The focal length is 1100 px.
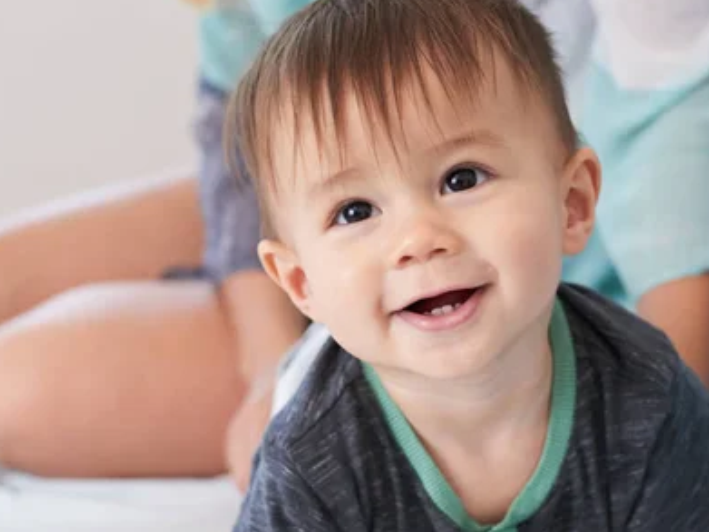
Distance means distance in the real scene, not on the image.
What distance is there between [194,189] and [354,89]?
61cm

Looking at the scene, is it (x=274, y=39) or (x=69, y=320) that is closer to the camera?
(x=274, y=39)

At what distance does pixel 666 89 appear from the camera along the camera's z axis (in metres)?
0.77

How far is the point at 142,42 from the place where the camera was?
1688 mm

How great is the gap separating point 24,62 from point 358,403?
1186 millimetres

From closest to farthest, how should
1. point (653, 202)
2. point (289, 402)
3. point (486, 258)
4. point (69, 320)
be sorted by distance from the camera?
1. point (486, 258)
2. point (289, 402)
3. point (653, 202)
4. point (69, 320)

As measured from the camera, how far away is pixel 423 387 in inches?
23.0

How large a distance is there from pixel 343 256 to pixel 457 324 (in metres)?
0.06

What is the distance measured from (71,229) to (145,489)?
0.99ft

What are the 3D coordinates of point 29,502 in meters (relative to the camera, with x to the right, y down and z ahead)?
(-0.26, 0.19, 0.88)

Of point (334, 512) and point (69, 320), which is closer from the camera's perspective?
point (334, 512)

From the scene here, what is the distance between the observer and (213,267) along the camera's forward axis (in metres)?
1.01

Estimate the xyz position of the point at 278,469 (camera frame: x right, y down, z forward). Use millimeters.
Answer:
(-41, 109, 587)

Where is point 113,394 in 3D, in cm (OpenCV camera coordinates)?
(-20, 11, 91)

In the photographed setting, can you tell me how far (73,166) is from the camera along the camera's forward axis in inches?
67.4

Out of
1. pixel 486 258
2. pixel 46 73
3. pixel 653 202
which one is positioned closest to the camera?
pixel 486 258

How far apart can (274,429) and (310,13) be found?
0.73 ft

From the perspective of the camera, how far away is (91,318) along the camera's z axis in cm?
95

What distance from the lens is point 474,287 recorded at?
52 centimetres

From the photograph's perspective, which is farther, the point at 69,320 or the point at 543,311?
the point at 69,320

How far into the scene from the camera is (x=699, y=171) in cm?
76

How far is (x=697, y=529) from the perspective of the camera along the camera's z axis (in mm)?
619

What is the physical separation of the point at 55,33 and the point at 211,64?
68 cm
